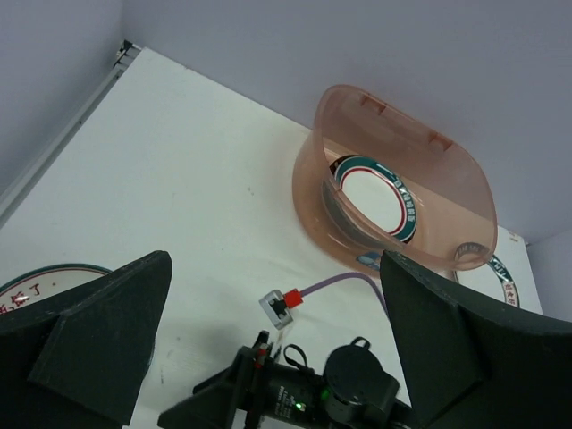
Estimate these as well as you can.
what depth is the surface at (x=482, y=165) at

roughly 80 cm

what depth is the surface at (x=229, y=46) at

roughly 67 cm

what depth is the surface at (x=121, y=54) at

roughly 70 cm

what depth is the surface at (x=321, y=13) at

roughly 60 cm

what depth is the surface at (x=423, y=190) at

roughly 87 cm

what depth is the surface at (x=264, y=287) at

roughly 56 cm

